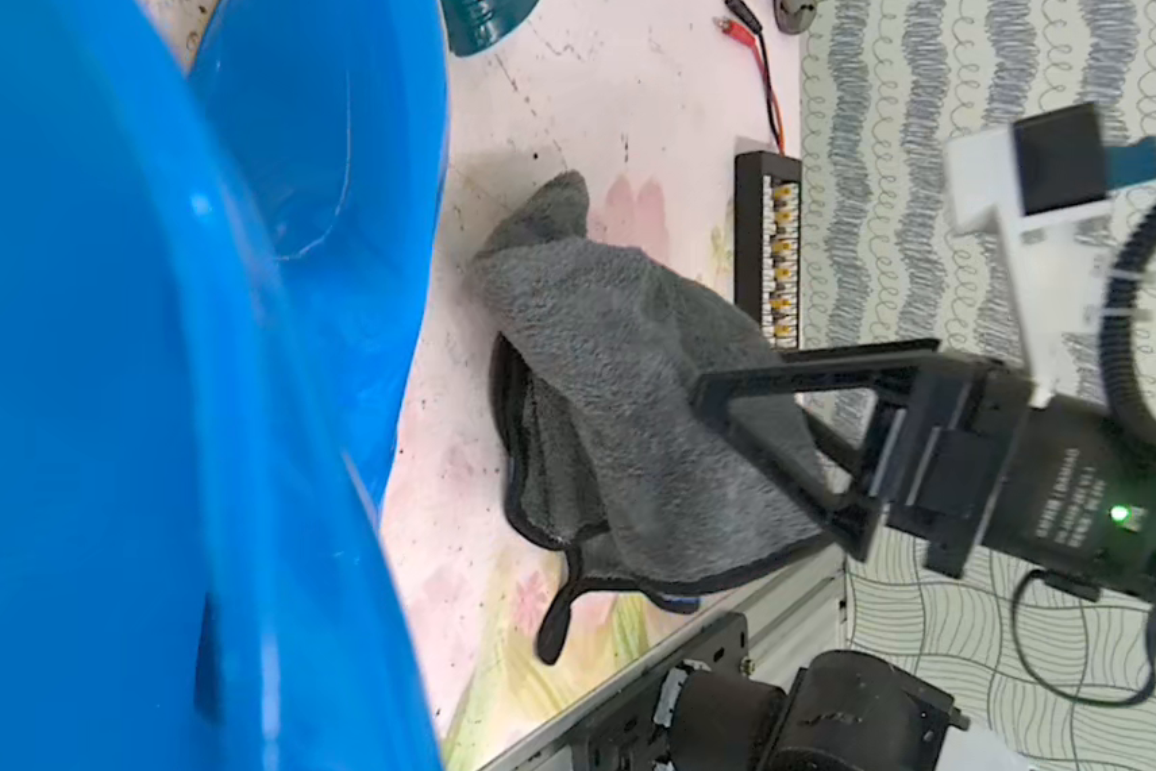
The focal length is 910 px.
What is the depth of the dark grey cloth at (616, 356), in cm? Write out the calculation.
Physical size ≈ 18.8 cm
Endpoints: (565, 174), (686, 605)
Apparent size = √((686 − 565)² + (605 − 174)²) = 448 px
Depth = focal length × physical size ÷ apparent size = 910 × 18.8 ÷ 448 = 38.2 cm
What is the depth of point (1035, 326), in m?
0.31
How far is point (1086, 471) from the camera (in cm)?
29.5
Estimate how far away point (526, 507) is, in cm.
43.0
